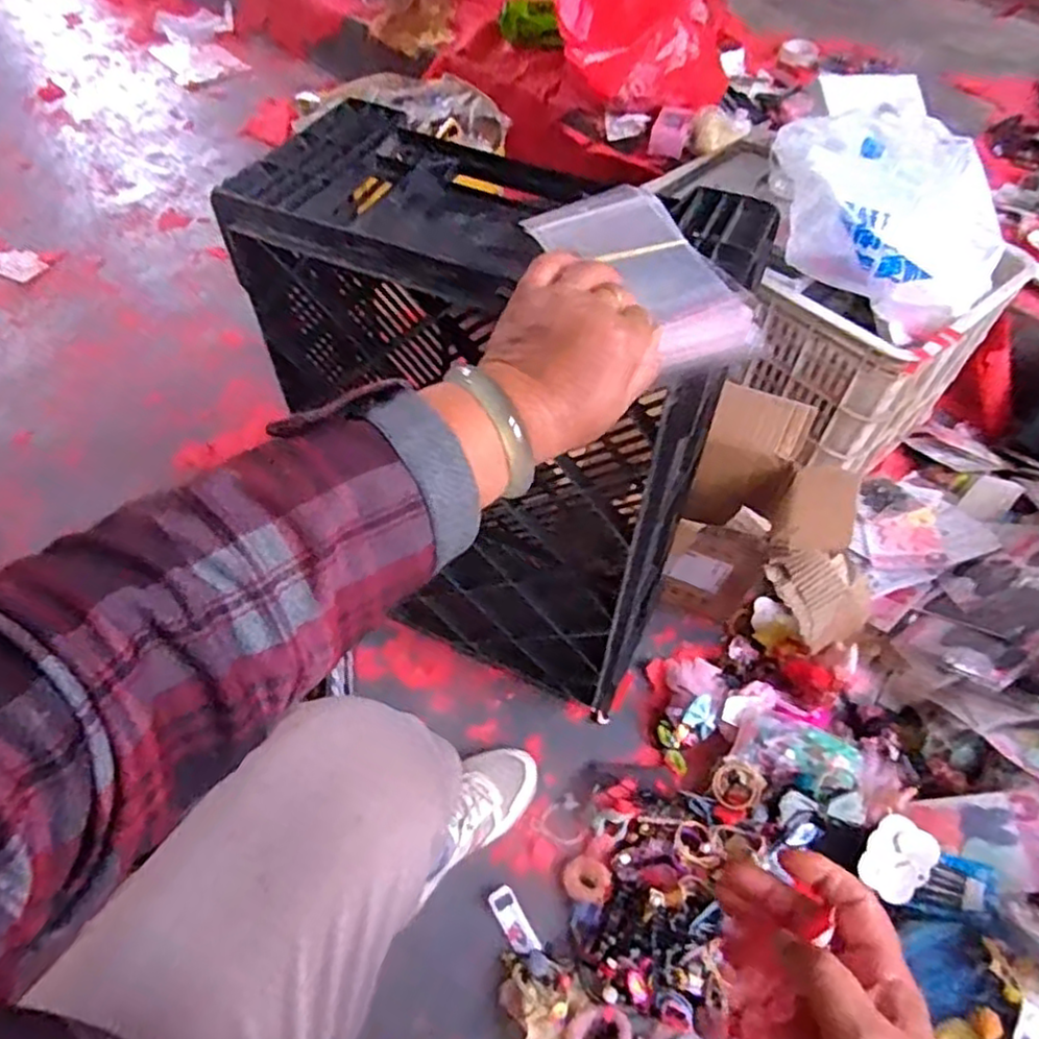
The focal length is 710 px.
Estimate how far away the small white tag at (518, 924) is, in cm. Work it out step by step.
Endpoints: (495, 888), (531, 954)
True span ≈ 8.0 cm
Span in pixels = √((531 − 495)² + (954 − 888)²) = 75 px
Distance = focal length × true span ÷ span in pixels = 710 × 8.0 ÷ 75 = 75.7 cm
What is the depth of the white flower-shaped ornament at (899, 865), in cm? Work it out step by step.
Endpoints: (927, 832), (879, 898)
True span ≈ 8.8 cm
Span in pixels = √((927 − 879)² + (898 − 832)²) = 82 px
Distance = focal length × true span ÷ span in pixels = 710 × 8.8 ÷ 82 = 76.2 cm
